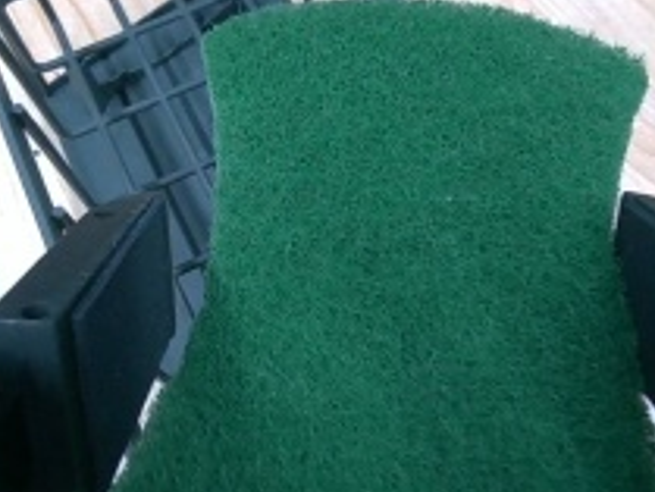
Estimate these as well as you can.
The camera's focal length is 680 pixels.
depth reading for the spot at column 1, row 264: 0.237 m
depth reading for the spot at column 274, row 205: 0.084 m
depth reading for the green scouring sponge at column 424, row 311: 0.080 m
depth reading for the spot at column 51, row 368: 0.068 m
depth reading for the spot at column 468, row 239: 0.082 m
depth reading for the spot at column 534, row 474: 0.077 m
